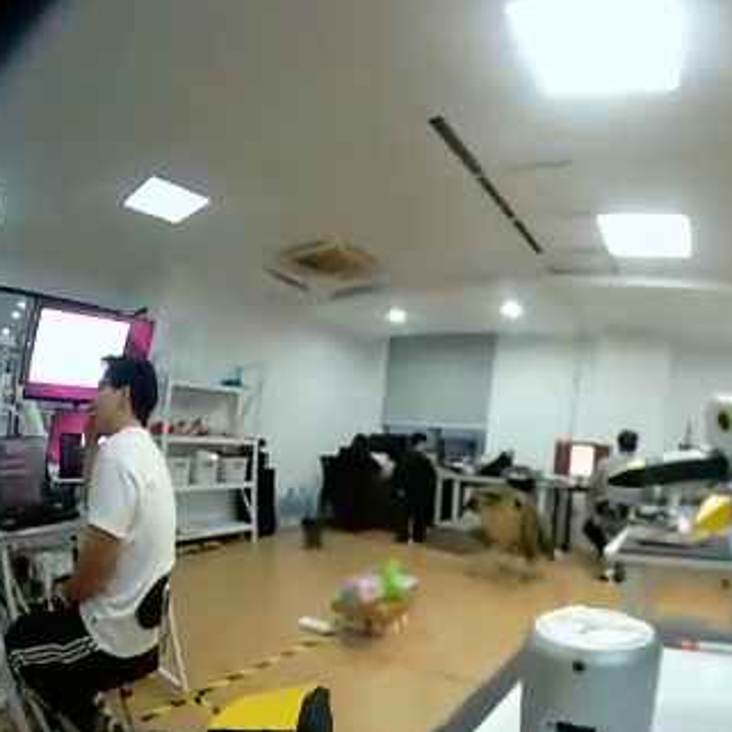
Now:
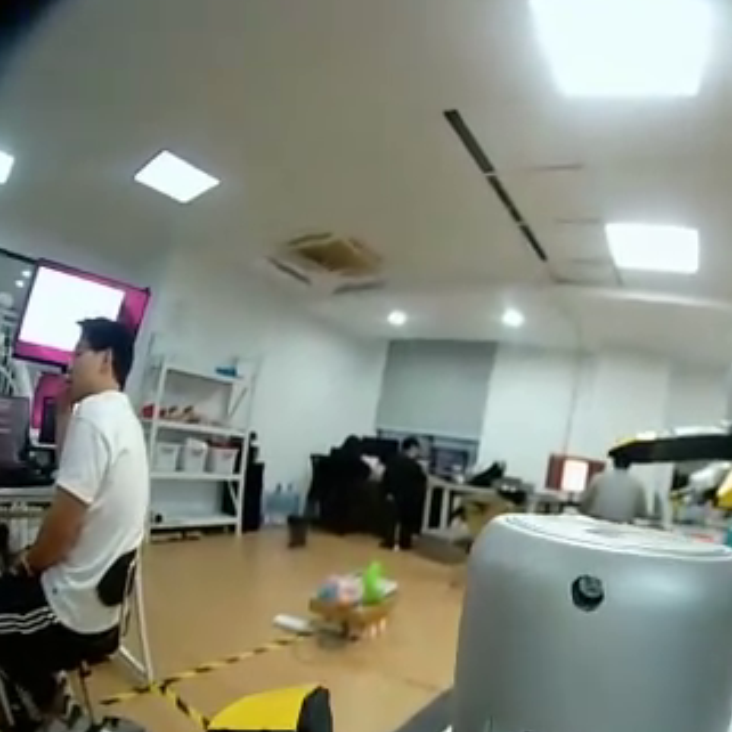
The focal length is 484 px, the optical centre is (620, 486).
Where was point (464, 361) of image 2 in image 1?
[465, 352]
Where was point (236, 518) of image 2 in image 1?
[251, 525]
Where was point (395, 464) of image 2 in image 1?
[404, 459]
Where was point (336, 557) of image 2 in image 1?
[352, 555]
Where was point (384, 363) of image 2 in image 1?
[386, 360]
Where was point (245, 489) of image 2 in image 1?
[257, 495]
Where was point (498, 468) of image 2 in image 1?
[506, 457]
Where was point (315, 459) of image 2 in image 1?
[325, 460]
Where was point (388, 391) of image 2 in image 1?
[393, 386]
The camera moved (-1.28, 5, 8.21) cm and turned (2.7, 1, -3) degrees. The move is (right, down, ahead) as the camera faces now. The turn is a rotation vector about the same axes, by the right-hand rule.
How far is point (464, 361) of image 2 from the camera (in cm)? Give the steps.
In image 1: (465, 352)
Lens distortion: too large to triangulate
Estimated depth ≈ 515.5 cm
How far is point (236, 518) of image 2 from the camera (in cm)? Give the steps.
In image 1: (251, 525)
Lens distortion: too large to triangulate
Estimated depth ≈ 350.4 cm
